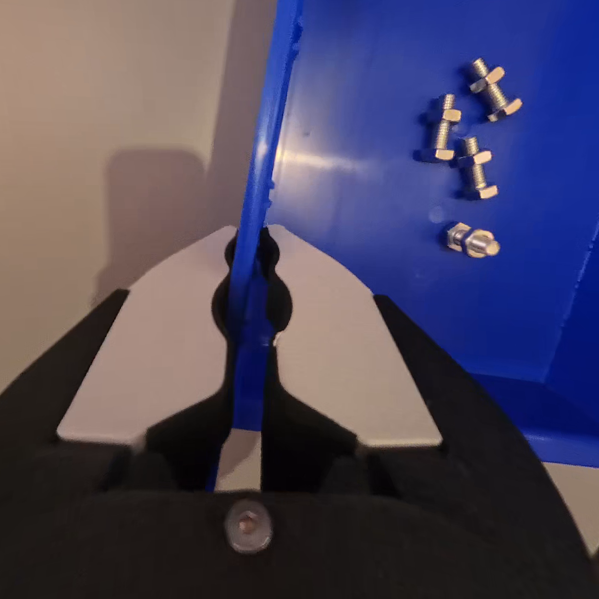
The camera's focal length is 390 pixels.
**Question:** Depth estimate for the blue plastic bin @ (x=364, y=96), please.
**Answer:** Roughly 183 millimetres

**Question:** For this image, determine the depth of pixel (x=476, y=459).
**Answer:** Roughly 68 millimetres

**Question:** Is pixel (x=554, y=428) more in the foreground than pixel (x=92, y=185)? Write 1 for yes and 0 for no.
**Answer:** 0

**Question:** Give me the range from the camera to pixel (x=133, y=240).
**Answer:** Roughly 185 millimetres

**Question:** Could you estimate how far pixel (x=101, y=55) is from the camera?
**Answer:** Roughly 156 millimetres

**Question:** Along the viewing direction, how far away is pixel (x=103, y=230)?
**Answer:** Roughly 181 millimetres

